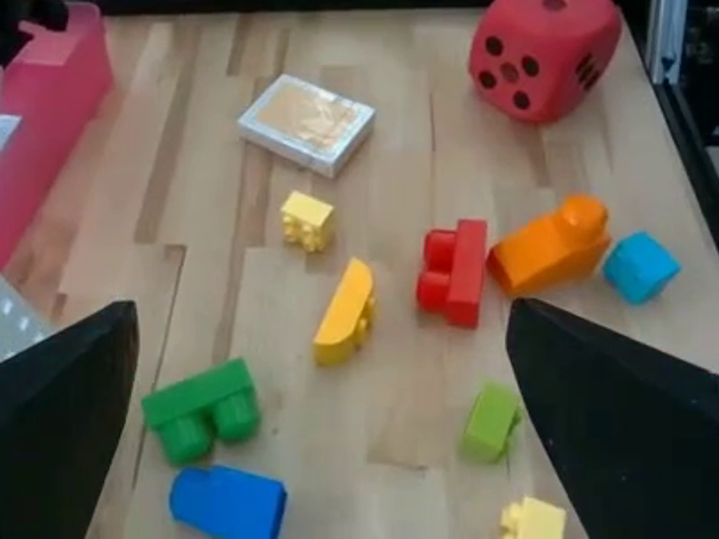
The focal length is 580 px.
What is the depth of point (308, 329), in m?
0.380
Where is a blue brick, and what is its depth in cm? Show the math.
Position in the image: (642, 268)
Opposite edges: (616, 288), (661, 244)
Apparent span = √((661 - 616)² + (288 - 244)²) = 63 px
True span ≈ 3.7 cm
Distance = focal length · true span / apparent span = 580 · 3.7 / 63 = 34.1 cm
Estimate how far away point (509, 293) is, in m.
0.372
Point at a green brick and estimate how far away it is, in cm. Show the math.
Position in the image: (495, 414)
Opposite edges: (477, 458), (506, 386)
Apparent span = √((506 - 477)² + (458 - 386)²) = 78 px
True span ≈ 4.2 cm
Distance = focal length · true span / apparent span = 580 · 4.2 / 78 = 31.2 cm
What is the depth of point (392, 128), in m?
0.477
